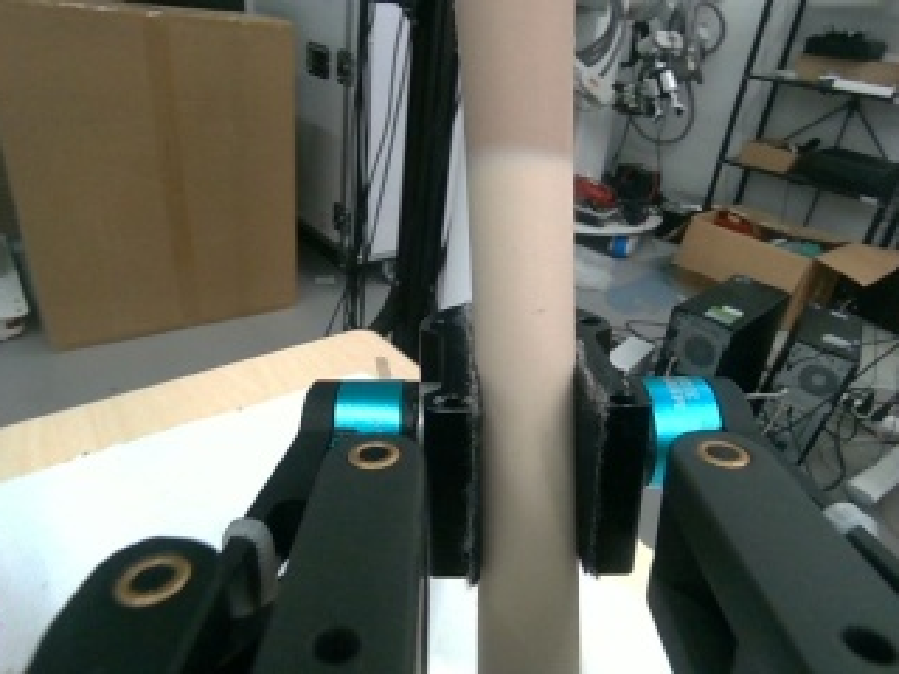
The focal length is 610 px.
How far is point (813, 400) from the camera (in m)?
1.526
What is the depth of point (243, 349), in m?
1.974
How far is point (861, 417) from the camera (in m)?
1.787
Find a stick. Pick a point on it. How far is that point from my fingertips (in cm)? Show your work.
Where the fingertips would meet: pixel (494, 371), depth ≈ 11.2 cm
Stick: pixel (523, 282), depth ≈ 8.0 cm
Forward = object depth - fingertip depth = 8.0 - 11.2 = -3.2 cm
Right of the fingertips ≈ 0.1 cm
Down from the fingertips ≈ -1.4 cm
Distance = √(forward² + right² + down²) = √((-3.2)² + 0.1² + (-1.4)²) = 3.5 cm
